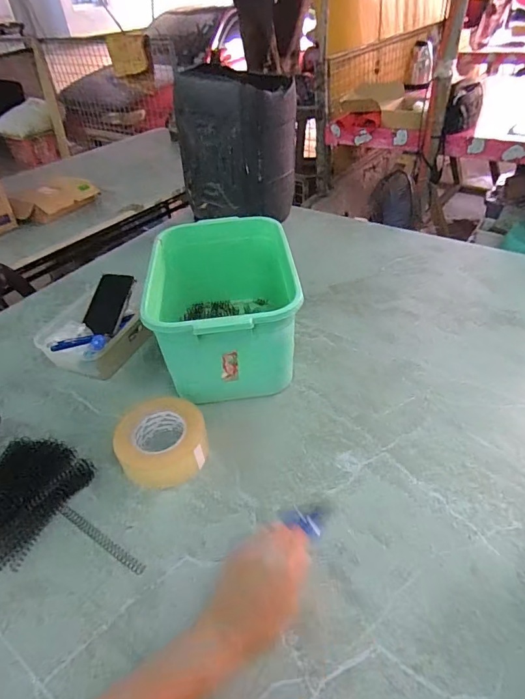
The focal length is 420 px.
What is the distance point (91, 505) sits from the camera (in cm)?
59.5

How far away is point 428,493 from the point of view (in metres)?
0.562

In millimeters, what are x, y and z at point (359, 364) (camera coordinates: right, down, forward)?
(178, 28, 764)

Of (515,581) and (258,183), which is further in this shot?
(258,183)

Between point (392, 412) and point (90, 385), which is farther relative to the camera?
point (90, 385)

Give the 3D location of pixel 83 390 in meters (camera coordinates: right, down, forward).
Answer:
(-0.339, 0.077, 0.786)

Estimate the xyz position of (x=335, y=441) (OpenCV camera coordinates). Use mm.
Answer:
(112, 142, 640)

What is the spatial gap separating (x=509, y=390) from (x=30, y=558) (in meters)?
0.759

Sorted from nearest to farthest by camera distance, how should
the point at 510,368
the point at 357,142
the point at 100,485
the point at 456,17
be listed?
the point at 100,485 < the point at 510,368 < the point at 456,17 < the point at 357,142

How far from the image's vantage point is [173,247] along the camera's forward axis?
0.874 meters

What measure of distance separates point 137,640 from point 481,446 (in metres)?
0.516

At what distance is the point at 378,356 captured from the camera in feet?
2.551

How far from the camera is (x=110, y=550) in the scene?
1.776ft

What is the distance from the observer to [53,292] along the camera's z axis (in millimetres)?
1057

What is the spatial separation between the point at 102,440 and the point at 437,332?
64.2 centimetres

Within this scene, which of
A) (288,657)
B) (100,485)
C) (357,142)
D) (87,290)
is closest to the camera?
(288,657)

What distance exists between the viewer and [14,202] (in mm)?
1714

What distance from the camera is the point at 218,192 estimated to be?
3.766 ft

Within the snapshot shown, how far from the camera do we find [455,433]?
2.075 ft

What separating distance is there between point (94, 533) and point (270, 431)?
0.284m

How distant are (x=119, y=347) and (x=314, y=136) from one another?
2129 mm

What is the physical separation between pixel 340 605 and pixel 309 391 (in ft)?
1.083

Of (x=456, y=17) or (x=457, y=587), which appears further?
(x=456, y=17)
